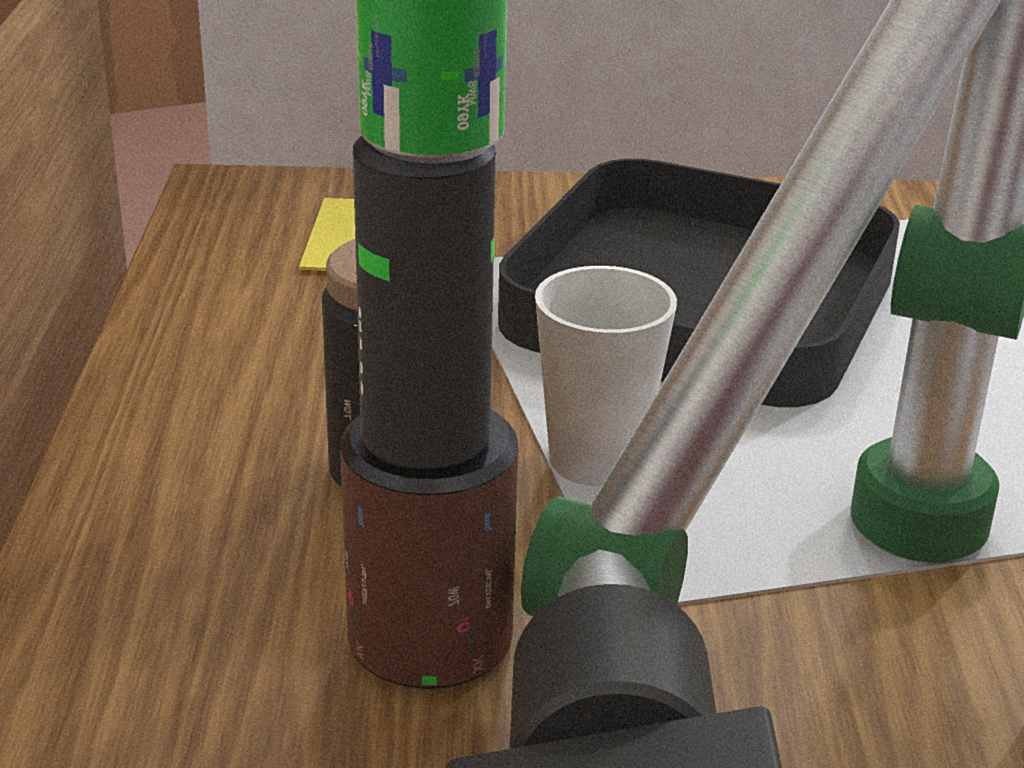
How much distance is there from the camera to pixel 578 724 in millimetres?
548

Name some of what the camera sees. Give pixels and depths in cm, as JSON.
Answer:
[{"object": "can", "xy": [430, 562], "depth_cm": 66.2}]

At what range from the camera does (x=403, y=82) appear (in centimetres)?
56.1

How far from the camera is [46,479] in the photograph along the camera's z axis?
831 mm

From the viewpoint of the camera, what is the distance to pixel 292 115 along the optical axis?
1.363 m

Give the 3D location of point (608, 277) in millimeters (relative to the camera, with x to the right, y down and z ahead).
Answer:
(50, -55, 834)

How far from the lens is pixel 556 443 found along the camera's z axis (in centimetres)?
83.1

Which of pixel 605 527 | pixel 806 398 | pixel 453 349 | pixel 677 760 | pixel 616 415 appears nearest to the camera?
pixel 677 760

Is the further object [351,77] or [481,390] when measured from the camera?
[351,77]

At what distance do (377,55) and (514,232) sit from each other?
1.748 feet

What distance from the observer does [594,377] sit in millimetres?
792

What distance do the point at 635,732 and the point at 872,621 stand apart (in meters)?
0.242

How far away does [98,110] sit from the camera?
3.731 ft

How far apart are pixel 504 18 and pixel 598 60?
2.575 feet

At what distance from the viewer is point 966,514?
0.767 metres

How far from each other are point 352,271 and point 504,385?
0.584 feet

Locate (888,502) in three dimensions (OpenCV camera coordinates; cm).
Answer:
(18.0, 5.7, 77.4)

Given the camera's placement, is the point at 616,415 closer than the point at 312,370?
Yes
